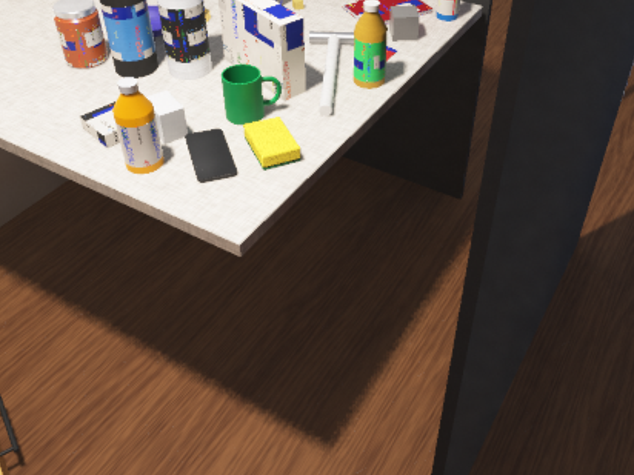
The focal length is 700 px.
Q: Can you tell how far the mug seen at (245, 96) is from the camera?
A) 1.27 m
B) 2.43 m
A: A)
Q: Can you tell how far the hammer seen at (330, 63) is from the camera?
A) 2.10 m
B) 1.42 m
C) 0.97 m
D) 3.10 m
A: B)
Q: Can you tell how far the bottle seen at (137, 129) is from the camera?
A) 1.15 m
B) 0.59 m
C) 0.30 m
A: A)
Q: Can you tell how far the spot at (274, 23) is from the camera?
A) 0.32 m
B) 1.27 m
C) 0.64 m
D) 2.53 m
A: B)
Q: Can you tell how far the spot at (300, 73) is from the camera?
A) 2.93 m
B) 1.36 m
A: B)
Q: Can you tell how far the cube seen at (403, 23) is from the camera?
A) 0.96 m
B) 1.52 m
A: B)
Q: Is the spot at (427, 100) at less than 3 m from the camera?
A) No
B) Yes
A: B)
Q: Which is the more distant of the spot at (157, 149) and the spot at (150, 40)?
A) the spot at (157, 149)
B) the spot at (150, 40)
A: B)
